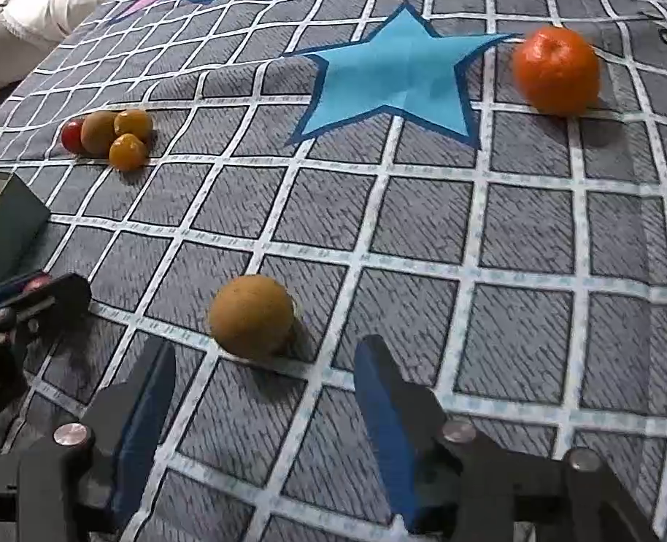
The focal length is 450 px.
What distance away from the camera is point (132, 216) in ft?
0.66

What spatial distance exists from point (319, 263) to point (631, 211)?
0.395ft

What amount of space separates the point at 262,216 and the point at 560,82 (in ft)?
0.44

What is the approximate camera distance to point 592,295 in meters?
0.13

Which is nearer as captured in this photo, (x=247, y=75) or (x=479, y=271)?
(x=479, y=271)

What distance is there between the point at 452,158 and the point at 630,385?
0.11m

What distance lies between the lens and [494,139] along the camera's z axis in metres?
0.17

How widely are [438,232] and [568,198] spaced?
5.3 cm

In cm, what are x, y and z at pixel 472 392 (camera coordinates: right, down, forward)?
(4.2, 3.6, 12.6)

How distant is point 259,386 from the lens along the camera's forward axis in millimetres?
143

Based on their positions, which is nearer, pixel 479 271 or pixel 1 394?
pixel 1 394

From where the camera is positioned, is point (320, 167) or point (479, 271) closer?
point (479, 271)

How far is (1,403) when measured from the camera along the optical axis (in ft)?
0.31

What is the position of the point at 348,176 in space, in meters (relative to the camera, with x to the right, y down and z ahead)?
(0.006, -0.038, 0.180)

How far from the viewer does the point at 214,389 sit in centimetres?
14.6

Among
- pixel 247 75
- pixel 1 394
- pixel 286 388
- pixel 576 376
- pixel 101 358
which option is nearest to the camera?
pixel 1 394

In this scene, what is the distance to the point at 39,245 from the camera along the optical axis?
0.21 metres

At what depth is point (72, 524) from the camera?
0.05 meters

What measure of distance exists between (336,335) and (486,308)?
5.0cm

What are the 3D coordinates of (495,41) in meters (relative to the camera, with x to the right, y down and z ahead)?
(0.084, -0.109, 0.190)

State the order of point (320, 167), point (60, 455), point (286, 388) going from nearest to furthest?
point (60, 455)
point (286, 388)
point (320, 167)

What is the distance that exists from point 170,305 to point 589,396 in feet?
0.50

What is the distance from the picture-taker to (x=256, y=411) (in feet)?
0.45
